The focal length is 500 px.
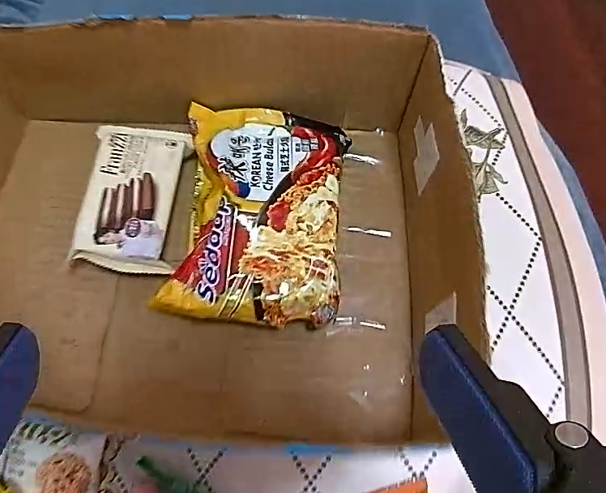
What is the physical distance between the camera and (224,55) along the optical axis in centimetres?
30.9

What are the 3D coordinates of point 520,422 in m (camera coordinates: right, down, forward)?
(0.040, 0.032, 0.081)

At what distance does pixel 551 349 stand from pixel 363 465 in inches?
5.48

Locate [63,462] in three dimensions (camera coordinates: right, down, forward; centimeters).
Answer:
(-14.8, 14.6, 27.8)

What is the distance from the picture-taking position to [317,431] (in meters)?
0.287

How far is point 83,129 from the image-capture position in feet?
1.195

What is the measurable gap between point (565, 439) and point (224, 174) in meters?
0.269

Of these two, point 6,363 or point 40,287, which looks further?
point 40,287

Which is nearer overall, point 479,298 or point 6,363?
point 6,363

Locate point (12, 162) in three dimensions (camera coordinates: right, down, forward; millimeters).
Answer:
(-229, -63, 346)

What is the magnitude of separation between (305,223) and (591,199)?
1.205 m

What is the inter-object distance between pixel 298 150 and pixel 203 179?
2.65 inches

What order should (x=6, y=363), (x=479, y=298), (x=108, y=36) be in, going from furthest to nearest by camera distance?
(x=108, y=36) → (x=479, y=298) → (x=6, y=363)

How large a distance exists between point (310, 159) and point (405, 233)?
0.083m

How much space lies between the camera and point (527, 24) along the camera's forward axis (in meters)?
1.446

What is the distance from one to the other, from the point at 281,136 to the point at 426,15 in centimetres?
70.6

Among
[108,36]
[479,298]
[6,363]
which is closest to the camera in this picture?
[6,363]

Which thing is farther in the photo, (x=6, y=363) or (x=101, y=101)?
(x=101, y=101)

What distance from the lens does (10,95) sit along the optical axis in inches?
13.04

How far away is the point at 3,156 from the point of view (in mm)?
336

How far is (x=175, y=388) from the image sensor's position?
0.291 metres

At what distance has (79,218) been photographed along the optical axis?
0.994ft

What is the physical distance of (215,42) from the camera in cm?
30.0
